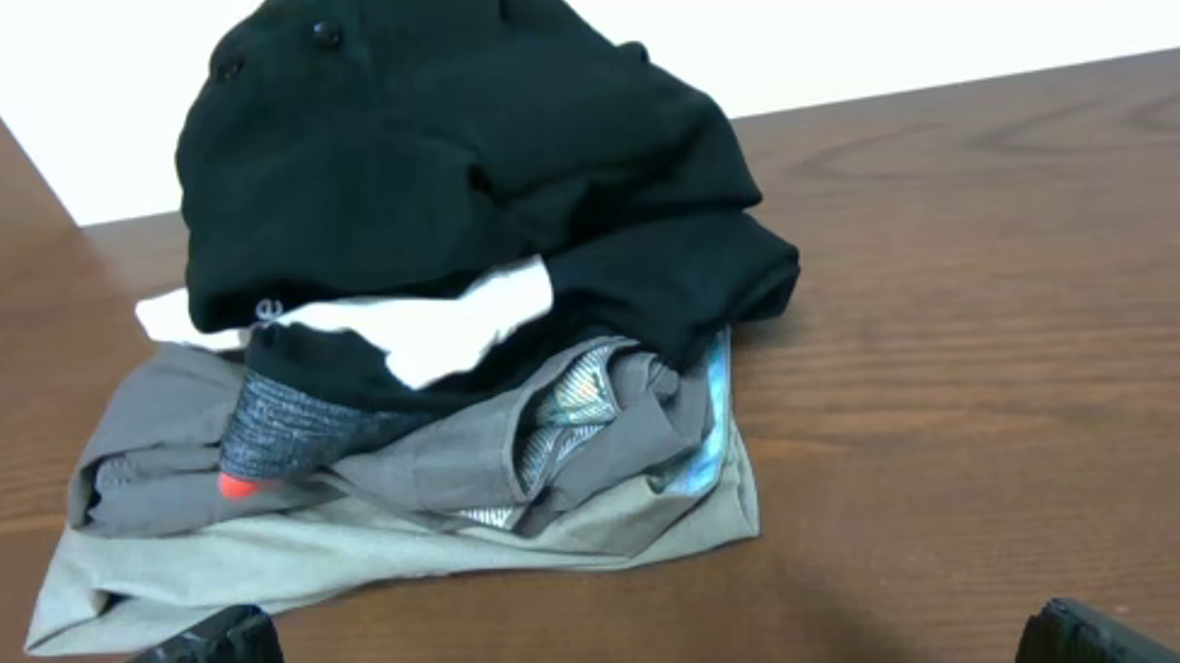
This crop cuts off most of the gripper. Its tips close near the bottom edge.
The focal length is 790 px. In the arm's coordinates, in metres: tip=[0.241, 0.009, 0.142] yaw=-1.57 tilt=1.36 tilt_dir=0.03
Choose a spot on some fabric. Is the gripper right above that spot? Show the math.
Fabric: at (129, 591)
Spot straight below the gripper: below the image
Offset right in the image: about -0.219 m
Offset up in the image: about 0.122 m
Image right, in the arm's axes = (cos(yaw), sin(yaw)) = (cos(-1.57), sin(-1.57)) = (0.001, -1.000)
Image up, in the arm's axes = (-sin(yaw), cos(yaw)) = (1.000, 0.001)
Move = offset right * image right + offset up * image up = -0.219 * (0.001, -1.000) + 0.122 * (1.000, 0.001) = (0.122, 0.219) m
Target = tip + move = (0.241, 0.009) + (0.122, 0.219) = (0.363, 0.228) m
Distance to move = sqrt(0.122^2 + 0.219^2) = 0.251 m
Lined up (within 0.02 m)? 0.251 >= 0.02, so no
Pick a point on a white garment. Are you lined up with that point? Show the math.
White garment: at (436, 337)
Spot straight below the gripper: below the image
Offset right in the image: about -0.078 m
Offset up in the image: about 0.147 m
Image right, in the arm's axes = (cos(yaw), sin(yaw)) = (cos(-1.57), sin(-1.57)) = (0.001, -1.000)
Image up, in the arm's axes = (-sin(yaw), cos(yaw)) = (1.000, 0.001)
Move = offset right * image right + offset up * image up = -0.078 * (0.001, -1.000) + 0.147 * (1.000, 0.001) = (0.147, 0.078) m
Target = tip + move = (0.241, 0.009) + (0.147, 0.078) = (0.388, 0.087) m
Distance to move = sqrt(0.147^2 + 0.078^2) = 0.166 m
Lined up (within 0.02 m)? 0.166 >= 0.02, so no
